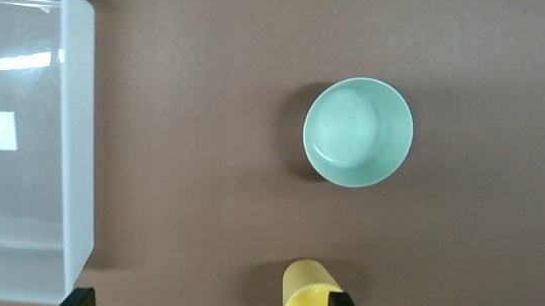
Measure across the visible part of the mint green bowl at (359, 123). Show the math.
Real size ≈ 12.2 cm
Opposite edges: (357, 77), (357, 186)
Apparent size = 186 - 77 = 109 px
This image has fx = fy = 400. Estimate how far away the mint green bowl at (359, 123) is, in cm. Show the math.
Depth = focal length · real size / apparent size = 400 · 12.2 / 109 = 44.8 cm
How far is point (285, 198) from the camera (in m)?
0.488
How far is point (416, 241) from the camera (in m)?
0.502
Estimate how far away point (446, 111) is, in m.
0.467
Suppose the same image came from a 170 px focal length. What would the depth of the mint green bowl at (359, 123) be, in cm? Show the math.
Depth = focal length · real size / apparent size = 170 · 12.2 / 109 = 19.0 cm
